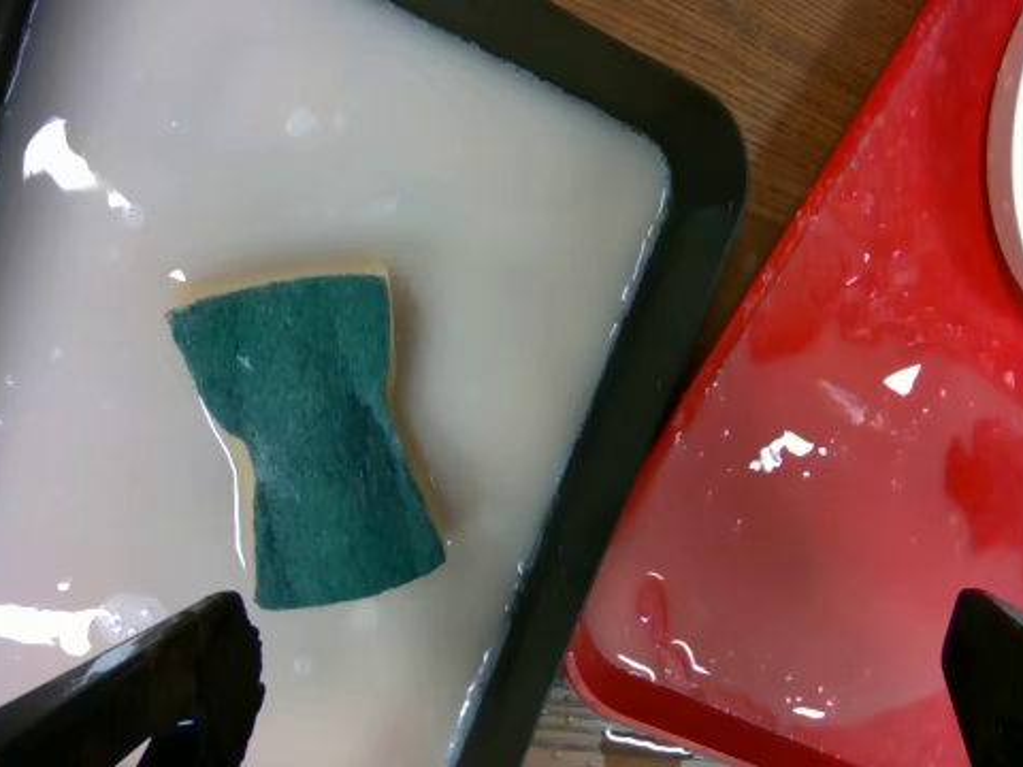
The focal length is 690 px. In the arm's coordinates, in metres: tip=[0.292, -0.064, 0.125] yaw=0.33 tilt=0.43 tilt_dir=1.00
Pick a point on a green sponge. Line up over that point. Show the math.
Green sponge: pixel (286, 339)
Going straight down, the gripper lands at: (463, 414)
Error right in the picture ≈ -0.048 m
Error up in the picture ≈ 0.028 m
Picture right, in the arm's axes = (cos(yaw), sin(yaw)) = (cos(0.33), sin(0.33)) = (0.946, 0.324)
Picture up, in the arm's axes = (-sin(yaw), cos(yaw)) = (-0.324, 0.946)
Move = error right · picture right + error up · picture up = -0.048 · (0.946, 0.324) + 0.028 · (-0.324, 0.946) = (-0.054, 0.011) m
New position = tip + move = (0.292, -0.064) + (-0.054, 0.011) = (0.238, -0.053) m
Distance to move = √((-0.054)² + 0.011²) = 0.055 m
Already lined up (within 0.02 m)? 0.055 ≥ 0.02, so no
